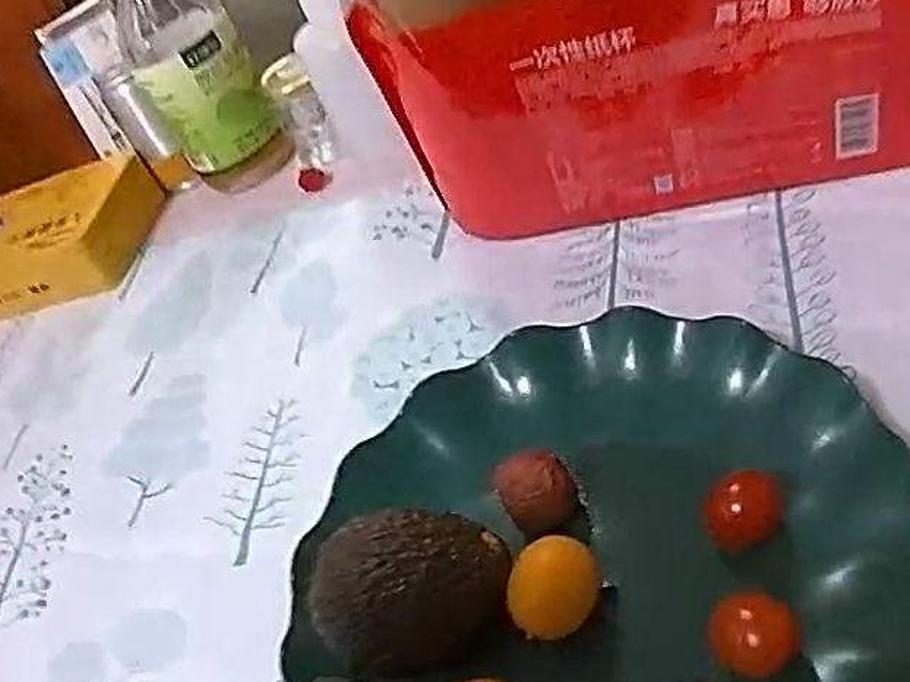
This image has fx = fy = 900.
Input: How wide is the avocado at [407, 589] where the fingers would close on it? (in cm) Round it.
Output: 7 centimetres
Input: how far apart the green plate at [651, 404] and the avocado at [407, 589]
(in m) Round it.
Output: 0.13 metres
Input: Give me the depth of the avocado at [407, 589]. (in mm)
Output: 296 millimetres
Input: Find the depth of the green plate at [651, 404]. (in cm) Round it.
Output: 36 centimetres
